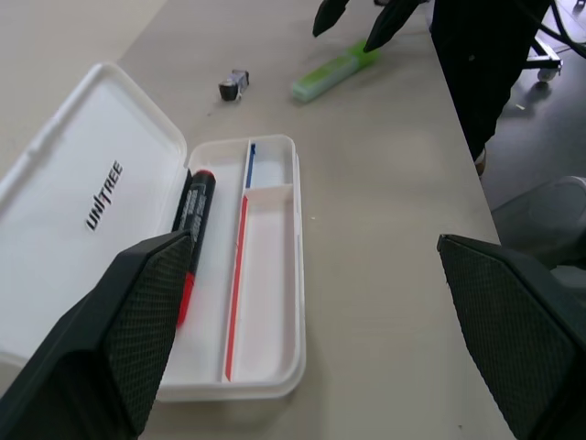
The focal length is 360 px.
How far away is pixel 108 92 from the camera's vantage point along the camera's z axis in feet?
0.707

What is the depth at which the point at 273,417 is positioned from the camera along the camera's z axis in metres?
0.166

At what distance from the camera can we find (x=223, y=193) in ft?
0.871

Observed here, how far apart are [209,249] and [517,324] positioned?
19.6 centimetres

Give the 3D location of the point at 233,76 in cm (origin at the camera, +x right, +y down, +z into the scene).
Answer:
(-6.0, -14.5, 35.8)

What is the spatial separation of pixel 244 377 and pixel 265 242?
0.282 ft

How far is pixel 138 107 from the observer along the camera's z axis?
0.237 meters

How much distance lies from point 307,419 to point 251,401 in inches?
1.08

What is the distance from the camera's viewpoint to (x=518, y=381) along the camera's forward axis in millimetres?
68

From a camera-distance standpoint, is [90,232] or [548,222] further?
[548,222]

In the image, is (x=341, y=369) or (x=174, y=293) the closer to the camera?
(x=174, y=293)

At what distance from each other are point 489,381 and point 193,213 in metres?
0.189

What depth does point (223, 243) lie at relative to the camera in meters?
0.239

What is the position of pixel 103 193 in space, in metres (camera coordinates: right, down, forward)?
(-0.102, -0.015, 0.192)

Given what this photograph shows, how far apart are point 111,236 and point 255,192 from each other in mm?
102

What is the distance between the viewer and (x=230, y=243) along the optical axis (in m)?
0.238

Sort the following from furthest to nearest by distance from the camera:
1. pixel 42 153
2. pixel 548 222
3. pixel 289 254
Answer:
pixel 548 222 → pixel 289 254 → pixel 42 153

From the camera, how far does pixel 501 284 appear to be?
7.3 centimetres

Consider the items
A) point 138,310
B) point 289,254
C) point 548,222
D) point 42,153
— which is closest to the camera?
point 138,310

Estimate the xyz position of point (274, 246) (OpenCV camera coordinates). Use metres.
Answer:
(-0.012, 0.016, 0.233)

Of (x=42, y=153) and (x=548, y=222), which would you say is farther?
(x=548, y=222)

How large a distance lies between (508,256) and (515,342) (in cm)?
1.8

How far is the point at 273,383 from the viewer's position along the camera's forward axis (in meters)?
0.169
